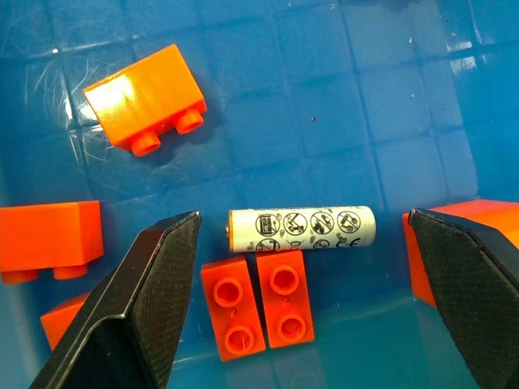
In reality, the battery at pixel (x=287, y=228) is 1.4cm wide.
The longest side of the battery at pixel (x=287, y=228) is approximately 5.4cm.
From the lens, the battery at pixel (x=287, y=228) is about 11.1cm away.
